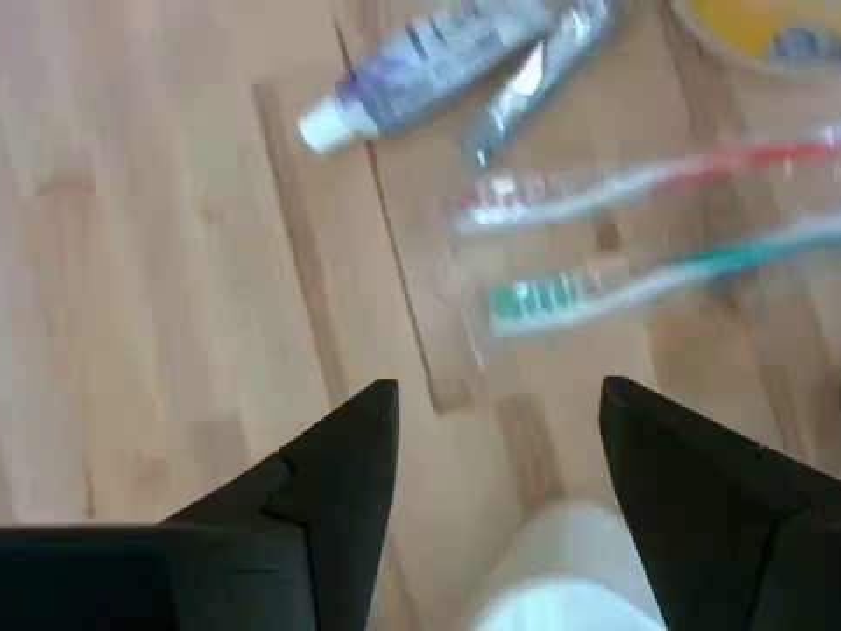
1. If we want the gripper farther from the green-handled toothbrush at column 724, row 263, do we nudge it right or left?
left
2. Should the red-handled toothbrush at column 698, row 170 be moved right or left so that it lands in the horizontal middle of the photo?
left
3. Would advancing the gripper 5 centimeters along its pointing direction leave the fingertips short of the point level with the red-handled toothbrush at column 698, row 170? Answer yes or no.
yes
